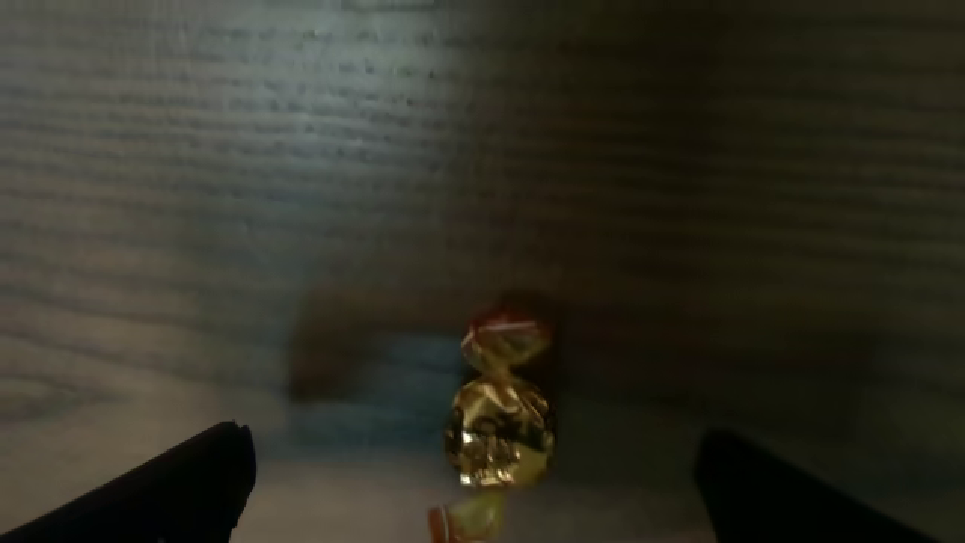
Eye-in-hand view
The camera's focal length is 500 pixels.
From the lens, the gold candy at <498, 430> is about 9.7 centimetres away.
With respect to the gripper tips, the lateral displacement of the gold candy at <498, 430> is 0.3 centimetres right.
